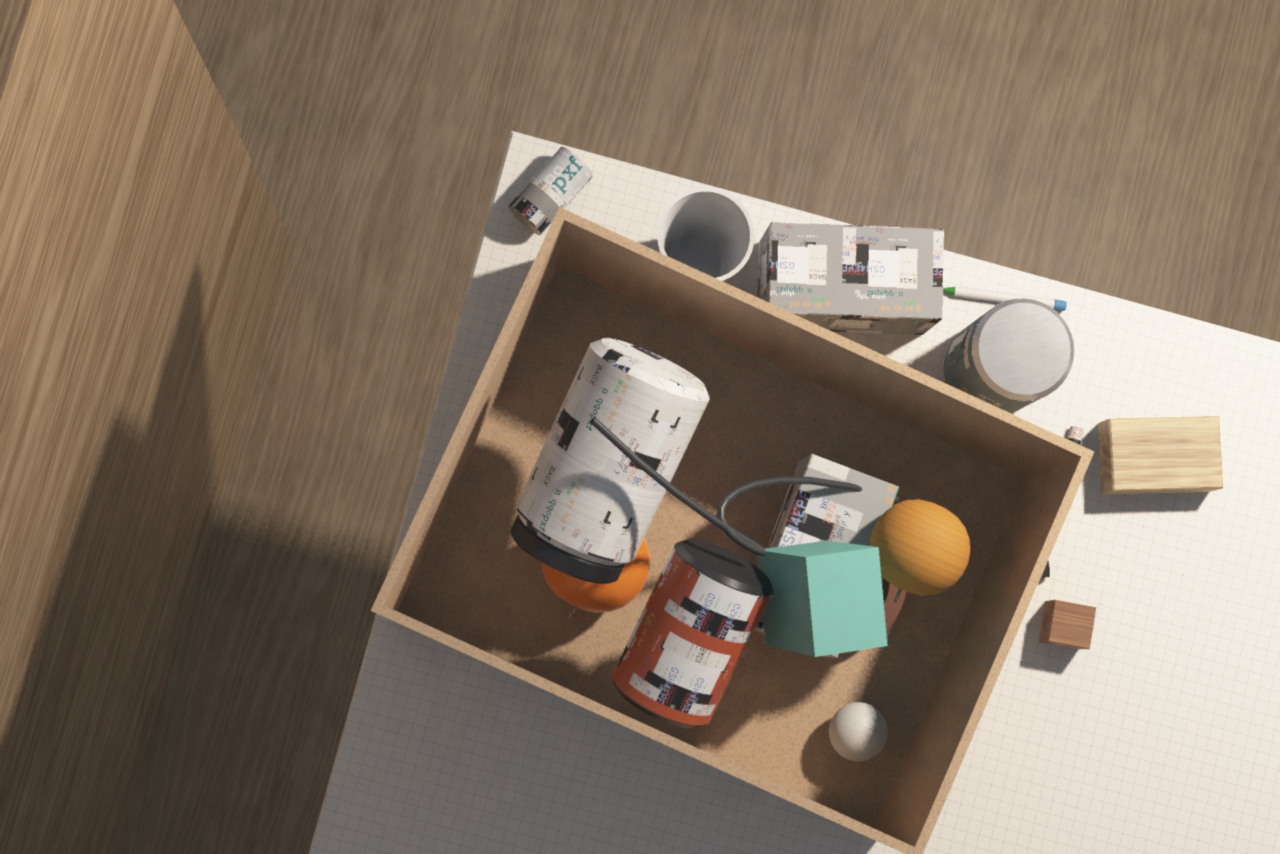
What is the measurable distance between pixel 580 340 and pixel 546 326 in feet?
0.09

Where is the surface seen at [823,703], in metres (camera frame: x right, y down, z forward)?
(0.136, 0.205, 1.632)

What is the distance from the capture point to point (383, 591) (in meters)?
1.46

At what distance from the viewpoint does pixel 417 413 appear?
2491mm

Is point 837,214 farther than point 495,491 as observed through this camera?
Yes

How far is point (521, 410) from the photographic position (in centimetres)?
164.2

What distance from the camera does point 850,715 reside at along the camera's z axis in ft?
5.23

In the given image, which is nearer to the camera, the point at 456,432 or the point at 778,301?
the point at 456,432

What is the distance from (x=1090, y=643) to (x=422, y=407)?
106.1cm

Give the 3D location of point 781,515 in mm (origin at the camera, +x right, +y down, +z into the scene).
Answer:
(103, 64, 1598)

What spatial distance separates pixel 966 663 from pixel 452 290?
1.10 meters

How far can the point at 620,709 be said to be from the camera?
1622 millimetres

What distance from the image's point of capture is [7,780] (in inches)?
69.07

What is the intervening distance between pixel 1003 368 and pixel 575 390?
31.3 cm

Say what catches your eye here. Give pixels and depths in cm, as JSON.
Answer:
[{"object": "jar", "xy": [590, 477], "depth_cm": 146.2}, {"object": "block", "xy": [1160, 455], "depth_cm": 163.8}]

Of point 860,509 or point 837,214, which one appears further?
point 837,214

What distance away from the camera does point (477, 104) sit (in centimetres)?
253.4

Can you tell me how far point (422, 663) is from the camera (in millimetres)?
1620
